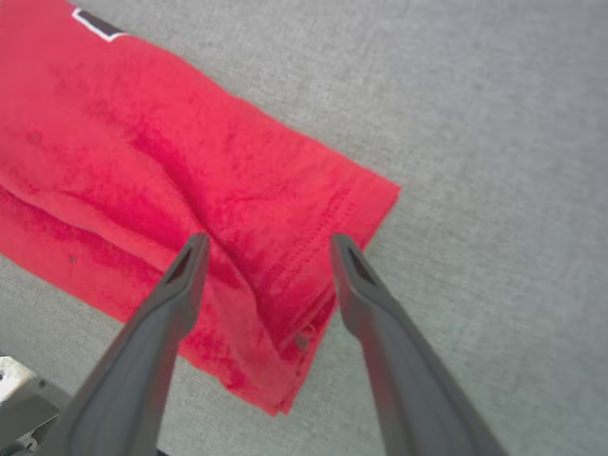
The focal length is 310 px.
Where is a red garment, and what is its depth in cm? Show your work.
Pixel: (49, 130)
Edges: (37, 274), (168, 52)
Span in the image = √((168 − 37)² + (274 − 52)²) = 258 px
True span ≈ 12.9 cm
Distance from the camera = focal length × true span ÷ span in the image = 310 × 12.9 ÷ 258 = 15.5 cm
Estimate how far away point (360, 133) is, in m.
0.145
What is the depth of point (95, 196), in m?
0.148
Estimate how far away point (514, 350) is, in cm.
13.3
